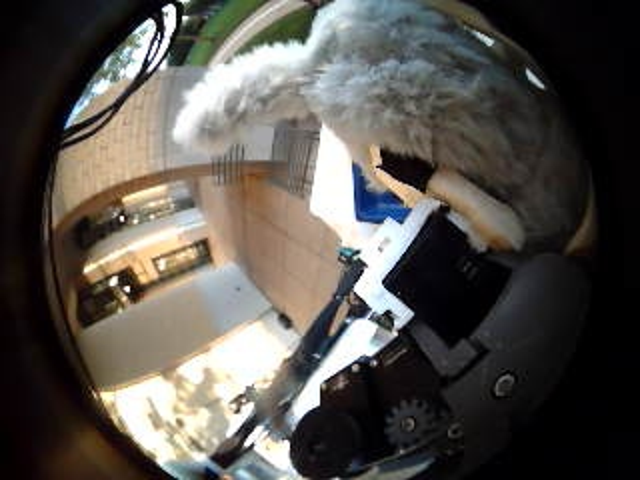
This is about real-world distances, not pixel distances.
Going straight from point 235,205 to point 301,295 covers 7.3 feet.
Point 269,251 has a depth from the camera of 7.9 feet.
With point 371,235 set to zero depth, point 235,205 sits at 8.2 feet.
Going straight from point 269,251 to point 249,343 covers 6.1 feet.
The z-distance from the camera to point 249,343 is 7.6 feet.
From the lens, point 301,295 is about 7.2 feet away.
